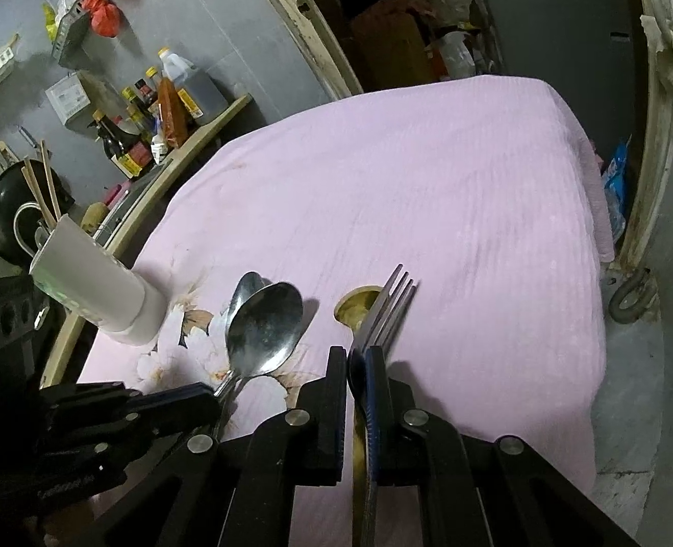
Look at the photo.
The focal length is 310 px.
Tell me if the fork at (391, 305) is beyond 7 centimetres from the camera. True or false?
Answer: True.
From the camera's point of view, is the point at (180, 356) more than 40 centimetres away? True or false?
Answer: False.
the depth at the white holder at (95, 284)? [centimetres]
Answer: 20.1
